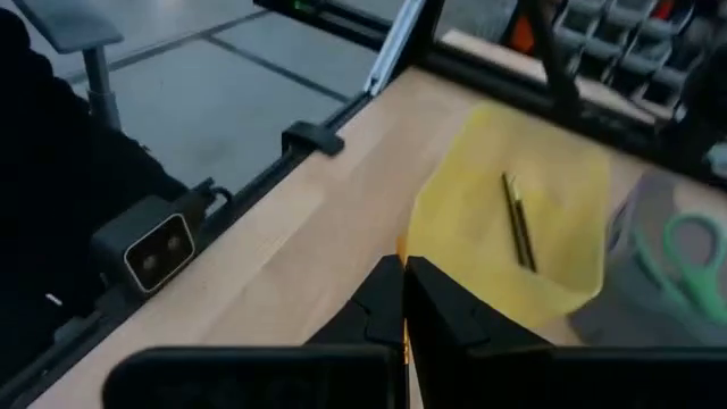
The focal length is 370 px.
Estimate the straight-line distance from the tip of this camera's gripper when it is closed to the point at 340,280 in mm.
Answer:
171

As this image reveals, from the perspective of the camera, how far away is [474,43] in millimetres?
601

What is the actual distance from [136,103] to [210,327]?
1.820 metres

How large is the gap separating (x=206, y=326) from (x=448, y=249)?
164mm

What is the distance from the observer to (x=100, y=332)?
8.71 inches

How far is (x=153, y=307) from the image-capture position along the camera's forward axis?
237 millimetres

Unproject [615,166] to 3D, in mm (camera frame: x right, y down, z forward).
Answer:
(297, -49, 438)

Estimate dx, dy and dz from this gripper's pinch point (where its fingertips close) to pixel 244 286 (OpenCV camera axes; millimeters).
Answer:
(-95, 37, 148)

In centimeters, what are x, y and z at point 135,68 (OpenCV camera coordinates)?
(-117.6, -70.6, 187.1)

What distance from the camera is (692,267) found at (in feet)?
0.947

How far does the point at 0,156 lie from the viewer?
1.508 feet

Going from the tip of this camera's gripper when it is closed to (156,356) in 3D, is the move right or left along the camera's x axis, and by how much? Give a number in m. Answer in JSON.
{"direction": "left", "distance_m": 0.031}

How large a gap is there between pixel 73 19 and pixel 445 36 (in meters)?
0.592

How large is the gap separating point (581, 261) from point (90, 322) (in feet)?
1.081

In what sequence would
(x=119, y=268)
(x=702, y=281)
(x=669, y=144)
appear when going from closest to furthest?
(x=119, y=268)
(x=702, y=281)
(x=669, y=144)

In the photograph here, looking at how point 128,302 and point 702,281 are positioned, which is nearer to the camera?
point 128,302

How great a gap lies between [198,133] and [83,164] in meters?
1.181

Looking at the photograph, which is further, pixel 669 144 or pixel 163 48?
pixel 163 48

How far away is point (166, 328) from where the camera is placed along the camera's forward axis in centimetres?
22.9

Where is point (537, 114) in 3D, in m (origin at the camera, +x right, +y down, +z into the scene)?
(0.223, -0.121, 0.478)

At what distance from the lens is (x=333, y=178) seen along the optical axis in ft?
1.134

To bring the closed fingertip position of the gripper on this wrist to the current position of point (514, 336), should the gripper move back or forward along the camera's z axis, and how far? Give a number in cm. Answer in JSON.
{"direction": "back", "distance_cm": 4.8}

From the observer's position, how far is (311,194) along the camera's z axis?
0.327 meters

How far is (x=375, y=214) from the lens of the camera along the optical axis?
1.061 ft

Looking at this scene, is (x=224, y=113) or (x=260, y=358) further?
(x=224, y=113)

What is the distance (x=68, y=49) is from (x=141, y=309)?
52.0 centimetres

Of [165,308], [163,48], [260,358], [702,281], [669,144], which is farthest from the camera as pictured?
[163,48]
